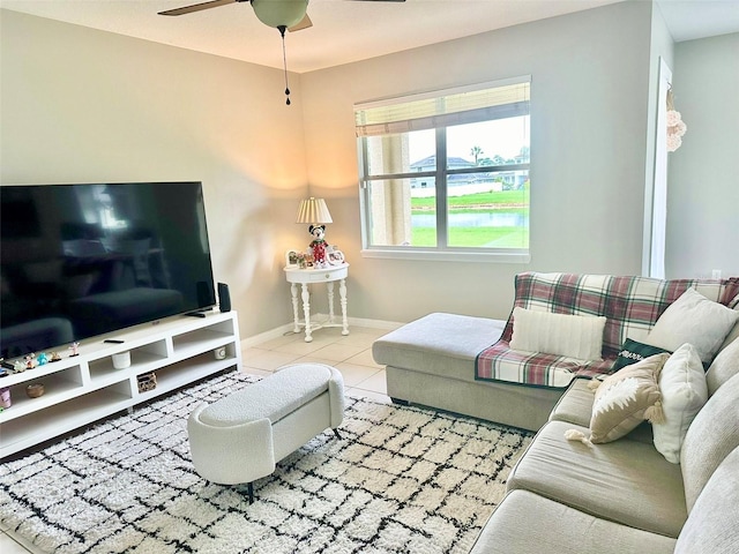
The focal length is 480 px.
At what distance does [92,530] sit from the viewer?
2012mm

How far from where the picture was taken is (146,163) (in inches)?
141

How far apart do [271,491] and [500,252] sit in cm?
271

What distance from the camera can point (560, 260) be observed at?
3803mm

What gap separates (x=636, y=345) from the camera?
2213 millimetres

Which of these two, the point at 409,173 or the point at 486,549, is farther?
the point at 409,173

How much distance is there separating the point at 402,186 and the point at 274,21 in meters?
2.70

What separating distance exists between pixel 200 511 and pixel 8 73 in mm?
2744

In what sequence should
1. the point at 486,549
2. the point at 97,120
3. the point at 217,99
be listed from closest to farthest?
the point at 486,549 → the point at 97,120 → the point at 217,99

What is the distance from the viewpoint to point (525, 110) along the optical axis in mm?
3764

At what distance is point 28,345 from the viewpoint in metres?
2.79

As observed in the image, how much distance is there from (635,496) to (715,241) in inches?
154

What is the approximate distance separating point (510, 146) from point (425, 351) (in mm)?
2042

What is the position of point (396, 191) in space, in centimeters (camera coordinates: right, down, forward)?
(26, -83, 462)

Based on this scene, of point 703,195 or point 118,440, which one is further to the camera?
point 703,195

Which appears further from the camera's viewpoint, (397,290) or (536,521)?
(397,290)

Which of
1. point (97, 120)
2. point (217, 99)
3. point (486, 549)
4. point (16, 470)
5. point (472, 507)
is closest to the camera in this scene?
point (486, 549)

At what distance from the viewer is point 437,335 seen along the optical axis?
2.96 metres

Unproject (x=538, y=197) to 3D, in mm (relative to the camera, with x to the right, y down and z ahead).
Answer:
(1351, -632, 3820)

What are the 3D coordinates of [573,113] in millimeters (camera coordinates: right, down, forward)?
(1522, -1220, 3572)

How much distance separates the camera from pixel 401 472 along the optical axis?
232 centimetres

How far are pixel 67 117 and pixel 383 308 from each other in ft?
9.96

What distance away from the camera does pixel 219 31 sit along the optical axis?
3.39 meters
